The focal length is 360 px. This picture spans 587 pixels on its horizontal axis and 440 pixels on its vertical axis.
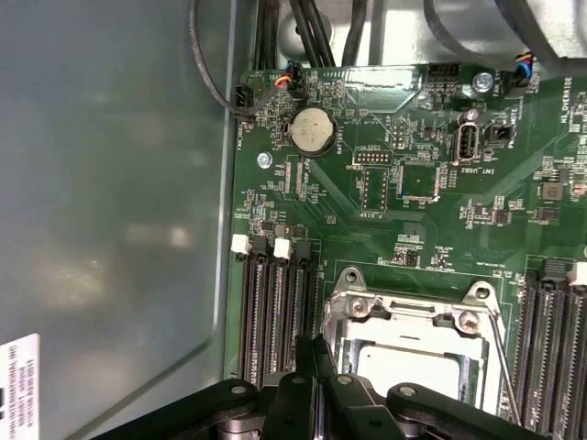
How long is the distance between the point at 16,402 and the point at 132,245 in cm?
5.3

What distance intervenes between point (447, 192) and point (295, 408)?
0.109 m

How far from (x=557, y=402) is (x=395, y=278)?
7.9cm

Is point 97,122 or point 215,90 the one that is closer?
point 97,122

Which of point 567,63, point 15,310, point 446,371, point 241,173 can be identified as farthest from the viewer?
point 241,173

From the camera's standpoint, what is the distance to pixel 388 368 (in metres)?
0.158

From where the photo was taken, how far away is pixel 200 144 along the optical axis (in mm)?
159

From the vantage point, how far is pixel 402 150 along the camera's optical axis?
16.0 cm

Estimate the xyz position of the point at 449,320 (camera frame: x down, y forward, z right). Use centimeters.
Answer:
(3.9, 15.2, 6.7)

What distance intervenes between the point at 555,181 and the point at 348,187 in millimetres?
83

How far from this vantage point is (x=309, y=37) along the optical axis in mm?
179

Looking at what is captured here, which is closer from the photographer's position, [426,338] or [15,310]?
[15,310]

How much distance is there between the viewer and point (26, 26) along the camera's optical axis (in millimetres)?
82

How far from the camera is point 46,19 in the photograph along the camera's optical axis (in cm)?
8.7

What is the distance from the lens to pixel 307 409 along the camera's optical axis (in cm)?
9.5

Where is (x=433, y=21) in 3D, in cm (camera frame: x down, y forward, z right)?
(-6.2, 10.9, 4.3)

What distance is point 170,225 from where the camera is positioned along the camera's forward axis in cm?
14.2
